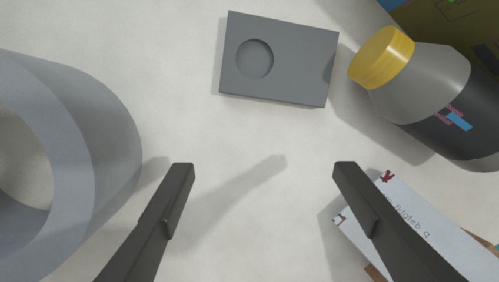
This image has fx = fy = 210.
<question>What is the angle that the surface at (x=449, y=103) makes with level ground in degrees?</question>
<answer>22°</answer>
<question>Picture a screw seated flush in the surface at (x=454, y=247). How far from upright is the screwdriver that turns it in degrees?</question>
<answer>37°</answer>
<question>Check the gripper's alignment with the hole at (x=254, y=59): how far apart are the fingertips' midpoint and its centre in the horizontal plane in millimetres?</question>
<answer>58 mm</answer>
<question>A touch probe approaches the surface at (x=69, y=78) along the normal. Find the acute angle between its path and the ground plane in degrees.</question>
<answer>0°</answer>
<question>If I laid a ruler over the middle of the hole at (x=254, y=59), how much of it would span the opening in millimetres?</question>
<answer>22 mm</answer>
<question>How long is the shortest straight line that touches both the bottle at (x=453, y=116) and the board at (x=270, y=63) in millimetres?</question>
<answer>8 mm</answer>
